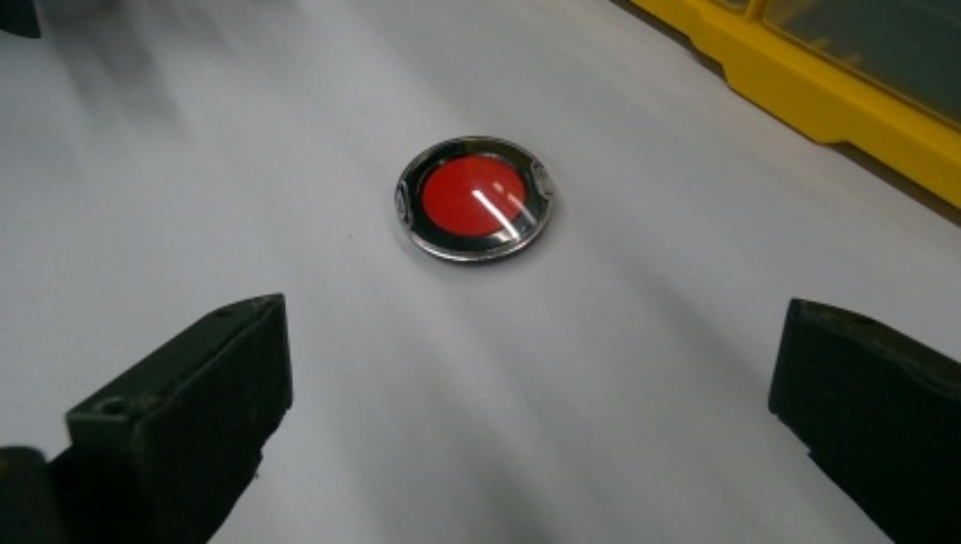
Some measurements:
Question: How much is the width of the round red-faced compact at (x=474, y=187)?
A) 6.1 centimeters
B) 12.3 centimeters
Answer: A) 6.1 centimeters

